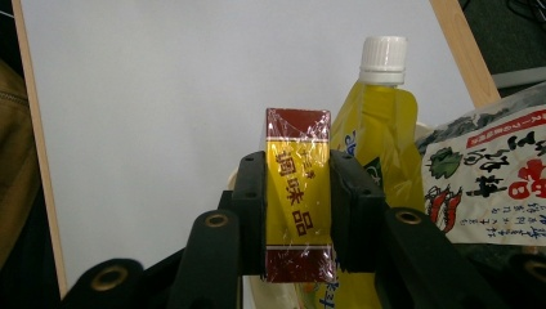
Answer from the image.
Which way must the camera pan, left or right, for the white cap at (384, 53) to leave the frame without ever passing the middle? left
If things can only be pushed rightward in the camera's view, which of the white cap at (384, 53) or the red-and-yellow seasoning packet at (298, 241) should be pushed to widen the gap between them? the white cap
